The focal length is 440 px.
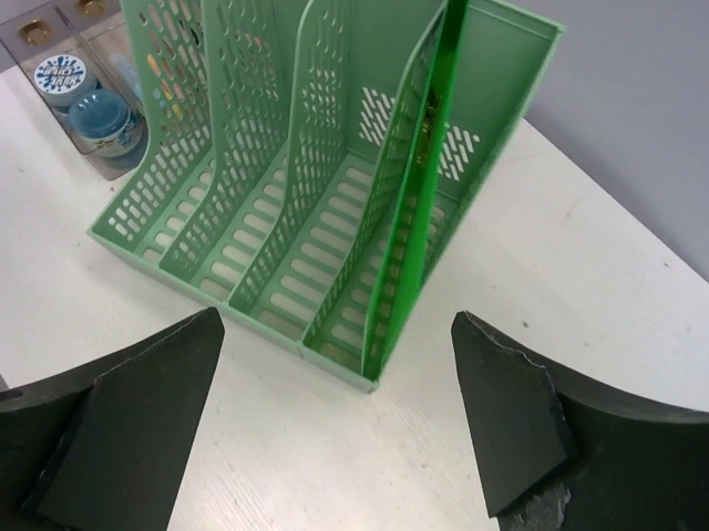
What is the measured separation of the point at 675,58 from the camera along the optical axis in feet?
1.37

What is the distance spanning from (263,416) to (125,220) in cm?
26.4

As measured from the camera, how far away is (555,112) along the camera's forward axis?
0.57 m

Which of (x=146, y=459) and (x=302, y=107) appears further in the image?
(x=302, y=107)

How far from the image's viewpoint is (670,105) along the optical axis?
44.6 centimetres

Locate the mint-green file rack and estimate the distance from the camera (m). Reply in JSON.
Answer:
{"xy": [277, 221], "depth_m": 0.439}

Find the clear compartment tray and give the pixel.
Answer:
(102, 164)

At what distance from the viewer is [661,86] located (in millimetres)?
442

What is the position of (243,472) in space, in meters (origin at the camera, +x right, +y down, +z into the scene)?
(-0.115, 0.207, 0.443)

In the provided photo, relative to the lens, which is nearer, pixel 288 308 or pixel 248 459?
pixel 248 459

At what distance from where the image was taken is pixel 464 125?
39.8 centimetres

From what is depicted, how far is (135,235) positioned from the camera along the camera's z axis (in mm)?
497

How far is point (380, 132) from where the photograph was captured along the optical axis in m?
0.47

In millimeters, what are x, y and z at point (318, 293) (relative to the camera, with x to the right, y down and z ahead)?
(-42, 25, 505)

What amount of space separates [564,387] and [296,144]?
0.34 metres

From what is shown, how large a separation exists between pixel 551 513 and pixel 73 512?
0.09m

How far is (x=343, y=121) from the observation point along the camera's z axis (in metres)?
0.47

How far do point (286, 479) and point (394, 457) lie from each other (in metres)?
0.11

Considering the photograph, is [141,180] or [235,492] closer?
[235,492]
